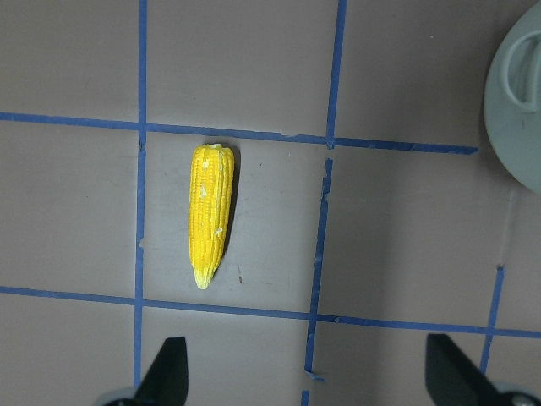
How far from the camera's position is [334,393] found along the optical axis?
55.6 centimetres

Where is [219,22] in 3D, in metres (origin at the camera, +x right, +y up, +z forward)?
(-0.068, 0.210, 0.458)

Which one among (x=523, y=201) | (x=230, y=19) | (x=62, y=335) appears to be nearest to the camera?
(x=230, y=19)

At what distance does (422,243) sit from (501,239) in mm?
101

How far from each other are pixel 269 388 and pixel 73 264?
1.043 ft

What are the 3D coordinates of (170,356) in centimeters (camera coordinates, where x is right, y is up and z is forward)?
(-3.6, -5.1, 13.1)

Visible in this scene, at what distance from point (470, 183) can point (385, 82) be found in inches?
6.47

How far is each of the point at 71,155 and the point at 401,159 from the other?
0.412m

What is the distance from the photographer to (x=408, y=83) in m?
0.466

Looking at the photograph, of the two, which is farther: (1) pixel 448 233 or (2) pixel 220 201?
(1) pixel 448 233

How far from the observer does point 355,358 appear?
1.784 ft

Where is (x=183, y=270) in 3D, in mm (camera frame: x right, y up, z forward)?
(-126, -89, 525)

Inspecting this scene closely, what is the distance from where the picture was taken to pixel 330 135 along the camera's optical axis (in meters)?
0.483

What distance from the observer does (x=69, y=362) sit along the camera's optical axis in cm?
55.9

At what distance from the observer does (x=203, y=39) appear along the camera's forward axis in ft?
1.517

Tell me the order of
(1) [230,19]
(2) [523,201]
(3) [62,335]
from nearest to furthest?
(1) [230,19], (2) [523,201], (3) [62,335]

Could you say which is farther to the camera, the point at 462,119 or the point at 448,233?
the point at 448,233

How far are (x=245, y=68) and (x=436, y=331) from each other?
0.422 m

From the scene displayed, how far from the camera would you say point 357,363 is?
0.546m

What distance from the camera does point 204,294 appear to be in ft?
1.742

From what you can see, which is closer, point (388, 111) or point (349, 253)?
point (388, 111)

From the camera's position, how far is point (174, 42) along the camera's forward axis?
46.4cm

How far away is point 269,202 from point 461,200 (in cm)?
24.1
